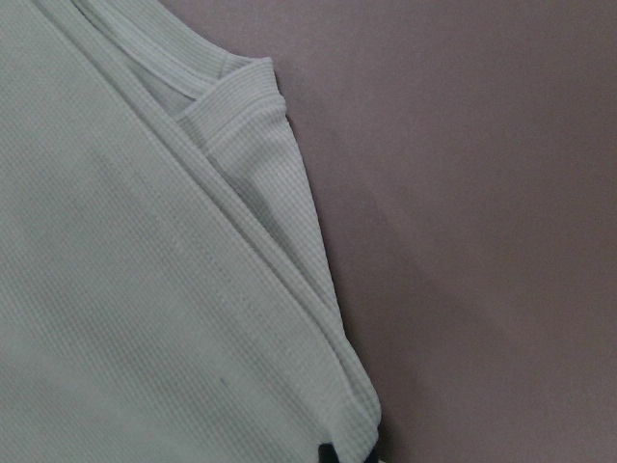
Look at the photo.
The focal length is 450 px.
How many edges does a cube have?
Twelve

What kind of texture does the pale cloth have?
Fine ribbed lines

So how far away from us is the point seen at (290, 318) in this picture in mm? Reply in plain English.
Depth: 167 mm.

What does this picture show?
A close-up of a pale, folded piece of ribbed fabric, possibly a garment, lying on a plain brownish surface.

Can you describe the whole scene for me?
A light greyish fabric with fine ribbing fills the left side, with folded layers and seamed edges running diagonally. The right side is a plain, dull brownish surface. At the bottom, a small dark object is just visible by the tip of the cloth.

